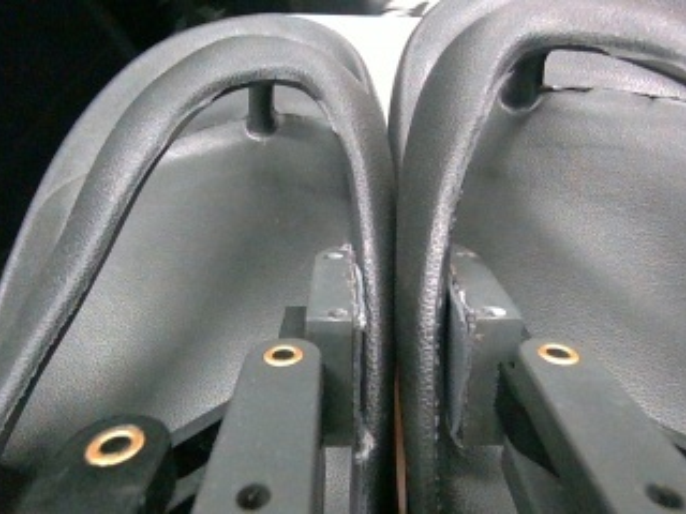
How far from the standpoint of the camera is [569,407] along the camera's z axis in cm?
6.3

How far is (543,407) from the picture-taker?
6.6 centimetres

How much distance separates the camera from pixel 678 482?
5.1 centimetres

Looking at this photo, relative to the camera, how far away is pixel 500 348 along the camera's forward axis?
80 mm

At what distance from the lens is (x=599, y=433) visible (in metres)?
0.059

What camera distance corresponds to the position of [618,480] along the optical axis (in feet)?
0.170

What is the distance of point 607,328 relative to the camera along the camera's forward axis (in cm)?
14.5

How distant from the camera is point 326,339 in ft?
0.268

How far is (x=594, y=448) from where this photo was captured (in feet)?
0.185
